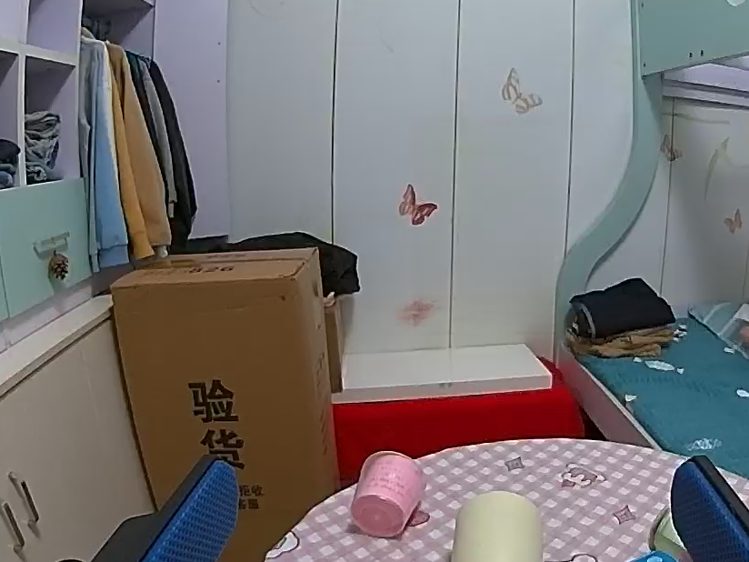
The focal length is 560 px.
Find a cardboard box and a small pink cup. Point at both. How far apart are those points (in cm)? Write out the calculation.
Cardboard box: pixel (224, 339), depth ≈ 108.9 cm
Small pink cup: pixel (390, 483), depth ≈ 51.8 cm
Offset across the image ≈ 42.8 cm
Depth offset = 108.9 - 51.8 = 57.1 cm
Distance = √(offset across the image² + depth offset²) = √(42.8² + 57.1²) = 71.4 cm
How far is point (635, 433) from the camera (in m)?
1.35
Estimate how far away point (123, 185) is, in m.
1.14
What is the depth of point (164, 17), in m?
1.43
